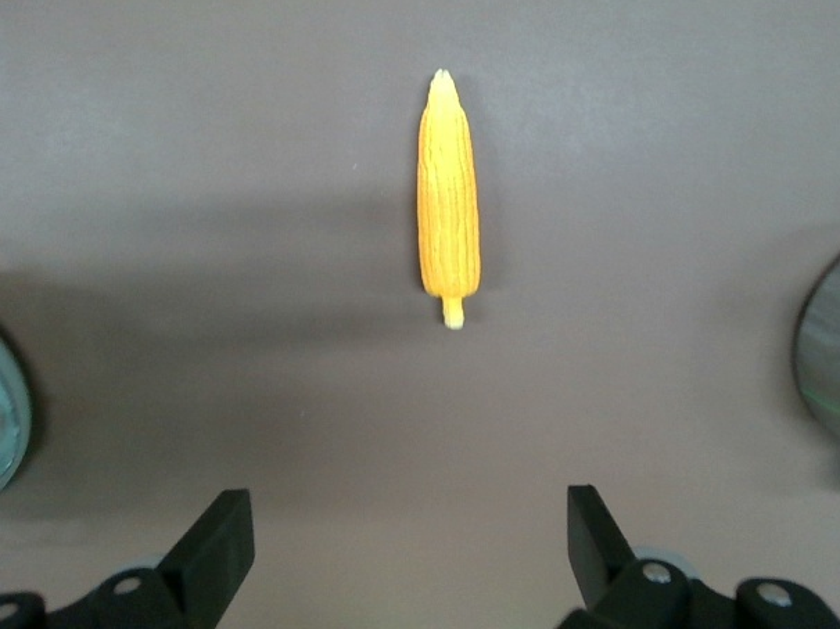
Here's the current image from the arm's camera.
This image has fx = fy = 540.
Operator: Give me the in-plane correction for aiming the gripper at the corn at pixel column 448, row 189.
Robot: Right: 0.014 metres, up: 0.114 metres.
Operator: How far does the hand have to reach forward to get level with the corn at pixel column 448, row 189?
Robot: Around 0.267 metres.
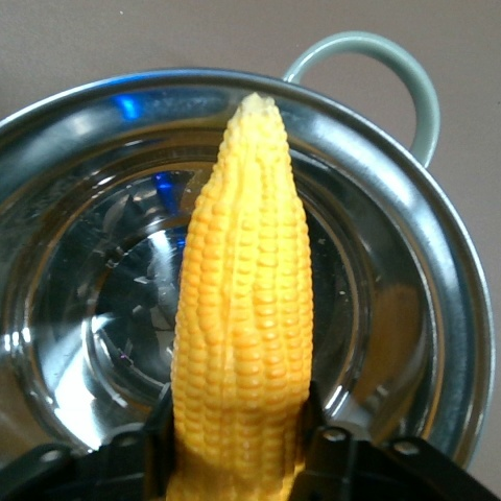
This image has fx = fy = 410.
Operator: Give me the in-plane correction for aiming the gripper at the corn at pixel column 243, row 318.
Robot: Right: 0.003 metres, up: 0.043 metres.
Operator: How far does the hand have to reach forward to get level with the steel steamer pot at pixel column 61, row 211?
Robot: Around 0.031 metres.
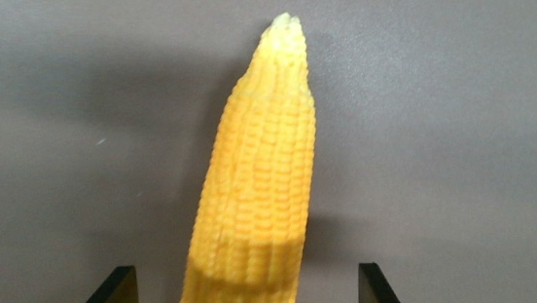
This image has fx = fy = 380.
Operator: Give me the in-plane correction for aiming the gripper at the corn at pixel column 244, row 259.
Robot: Left: 0.000 metres, up: 0.016 metres.
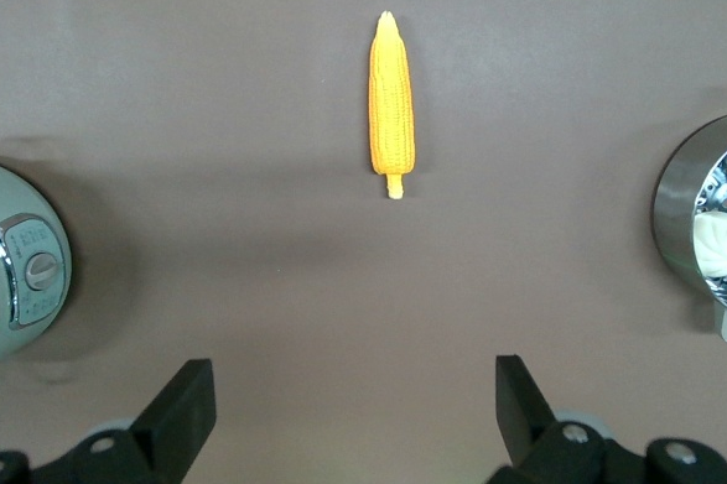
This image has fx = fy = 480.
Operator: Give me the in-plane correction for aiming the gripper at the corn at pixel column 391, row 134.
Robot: Right: 0.018 metres, up: 0.077 metres.
